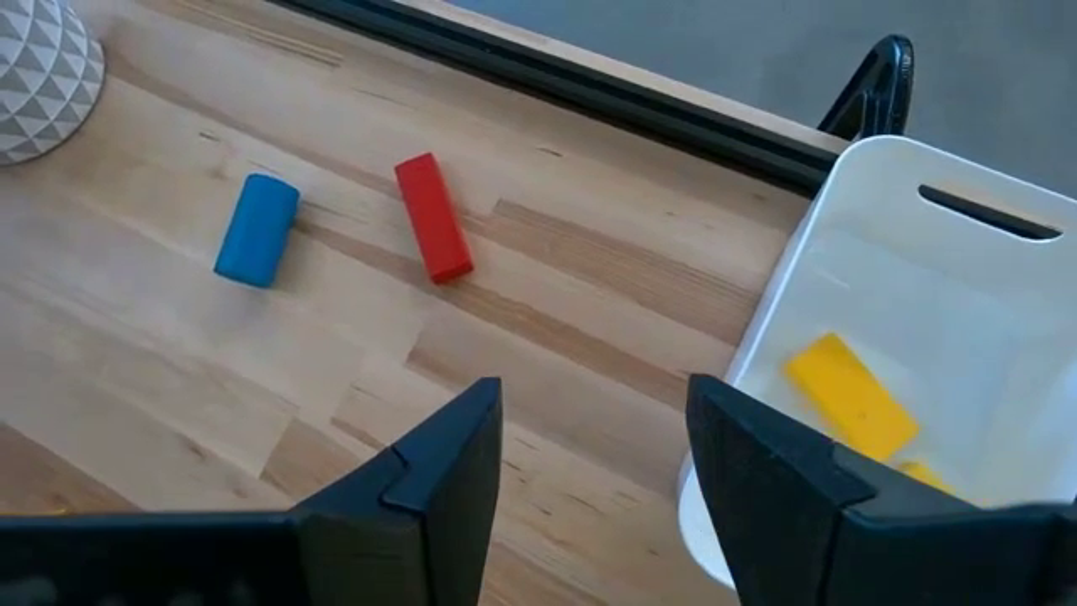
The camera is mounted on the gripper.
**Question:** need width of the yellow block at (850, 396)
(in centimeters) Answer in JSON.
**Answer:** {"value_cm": 3.5}

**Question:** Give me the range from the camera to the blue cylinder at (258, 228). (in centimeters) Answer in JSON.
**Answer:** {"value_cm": 31.7}

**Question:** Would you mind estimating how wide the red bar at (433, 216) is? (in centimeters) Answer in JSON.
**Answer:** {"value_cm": 2.8}

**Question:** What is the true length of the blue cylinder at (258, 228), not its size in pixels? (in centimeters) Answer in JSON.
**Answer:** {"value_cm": 6.5}

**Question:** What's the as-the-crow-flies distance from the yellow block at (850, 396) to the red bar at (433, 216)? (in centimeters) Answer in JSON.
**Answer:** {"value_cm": 24.5}

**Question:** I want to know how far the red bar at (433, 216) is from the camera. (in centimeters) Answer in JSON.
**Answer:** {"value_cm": 31.9}

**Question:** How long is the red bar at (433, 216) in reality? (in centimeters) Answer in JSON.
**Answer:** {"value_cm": 8.0}

